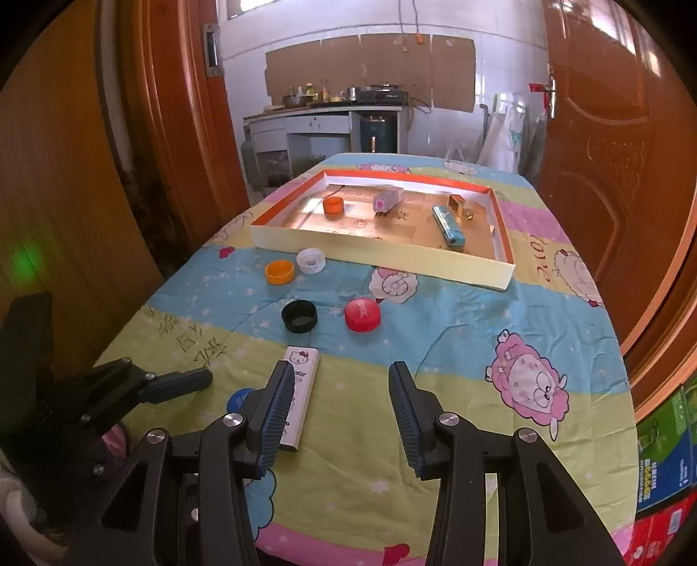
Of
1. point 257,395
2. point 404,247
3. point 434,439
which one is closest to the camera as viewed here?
point 434,439

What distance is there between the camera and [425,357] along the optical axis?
0.19 metres

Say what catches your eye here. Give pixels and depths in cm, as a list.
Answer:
- shallow white tray (375,253): 26.8 cm
- blanket-covered table (436,331): 21.0 cm

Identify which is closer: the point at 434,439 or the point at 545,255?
the point at 434,439

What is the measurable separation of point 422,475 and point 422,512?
87mm

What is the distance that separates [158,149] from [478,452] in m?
0.41

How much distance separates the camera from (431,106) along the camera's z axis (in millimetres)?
1611

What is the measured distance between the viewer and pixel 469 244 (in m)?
0.30

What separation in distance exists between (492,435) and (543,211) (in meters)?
0.50

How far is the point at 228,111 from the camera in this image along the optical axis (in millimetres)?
317

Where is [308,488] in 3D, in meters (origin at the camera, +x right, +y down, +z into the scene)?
(-0.021, 0.113, 0.129)

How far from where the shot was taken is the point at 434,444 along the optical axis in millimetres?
70

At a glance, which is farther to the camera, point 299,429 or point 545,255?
point 545,255

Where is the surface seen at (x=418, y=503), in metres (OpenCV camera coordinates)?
(0.043, 0.118, 0.117)

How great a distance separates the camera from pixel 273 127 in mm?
1671

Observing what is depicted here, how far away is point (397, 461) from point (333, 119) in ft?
6.20

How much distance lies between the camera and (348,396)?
175 millimetres

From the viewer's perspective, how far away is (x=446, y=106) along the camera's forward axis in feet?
5.19
